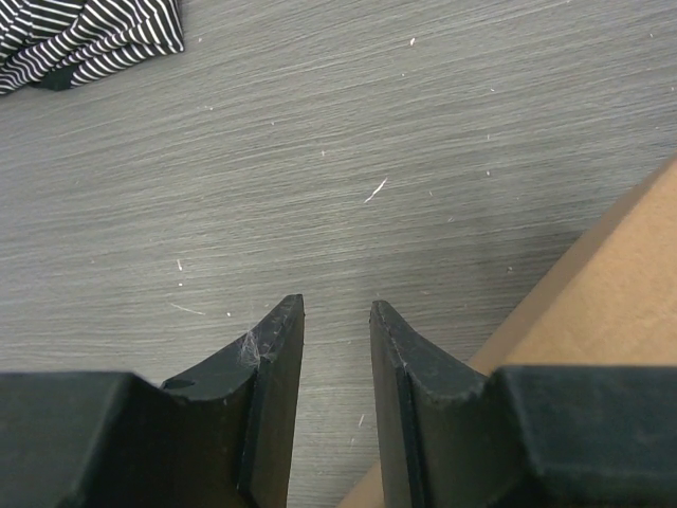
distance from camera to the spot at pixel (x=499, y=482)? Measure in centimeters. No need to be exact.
4cm
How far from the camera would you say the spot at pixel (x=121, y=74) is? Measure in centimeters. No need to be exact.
41cm
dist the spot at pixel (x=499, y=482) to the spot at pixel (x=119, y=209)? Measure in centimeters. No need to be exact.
43cm
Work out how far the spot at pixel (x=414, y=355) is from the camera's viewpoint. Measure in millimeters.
93mm
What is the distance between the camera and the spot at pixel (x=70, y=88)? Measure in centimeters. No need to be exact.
43cm
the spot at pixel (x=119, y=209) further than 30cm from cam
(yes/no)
yes
